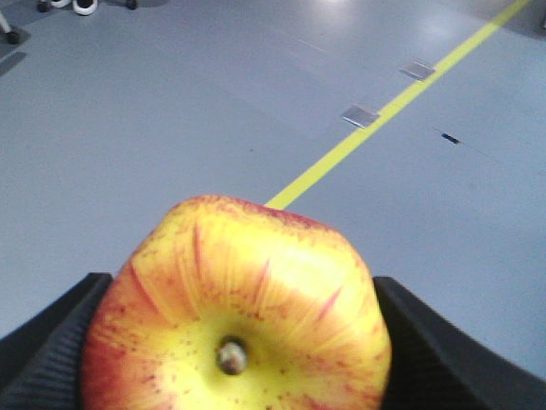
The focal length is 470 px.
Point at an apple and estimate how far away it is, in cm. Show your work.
Position in the image: (238, 324)
Opposite edges: (94, 314), (381, 314)
Size in pixels = 381 - 94 = 287 px
Real size ≈ 6.3 cm
Distance = focal length × real size / size in pixels = 470 × 6.3 / 287 = 10.3 cm
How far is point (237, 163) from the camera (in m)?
1.679
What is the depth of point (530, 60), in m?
2.156
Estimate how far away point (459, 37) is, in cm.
229.7
